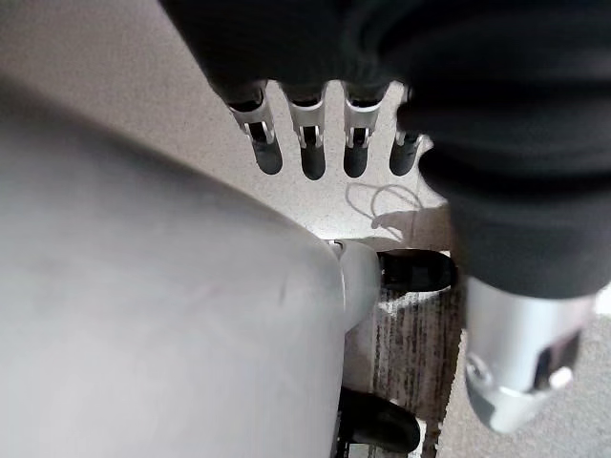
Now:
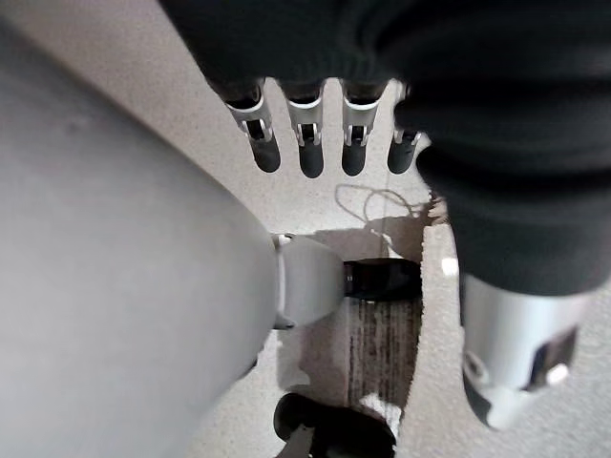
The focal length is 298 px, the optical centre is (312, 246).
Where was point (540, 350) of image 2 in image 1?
on the gripper
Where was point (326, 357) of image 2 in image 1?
[352, 344]
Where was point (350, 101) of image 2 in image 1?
on the gripper
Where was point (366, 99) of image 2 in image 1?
on the gripper
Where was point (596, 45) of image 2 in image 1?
on the gripper
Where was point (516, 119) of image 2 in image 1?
on the gripper
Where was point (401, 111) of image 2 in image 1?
on the gripper
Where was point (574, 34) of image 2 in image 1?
on the gripper
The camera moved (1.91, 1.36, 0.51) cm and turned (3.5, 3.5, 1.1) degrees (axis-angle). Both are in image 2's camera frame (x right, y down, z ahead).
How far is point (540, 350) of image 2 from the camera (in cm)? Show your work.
Same point in image 1: it moves with the camera, so can't triangulate
Depth ~ 7.7 cm
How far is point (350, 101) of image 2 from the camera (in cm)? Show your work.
Same point in image 1: it moves with the camera, so can't triangulate
Depth ~ 14.8 cm
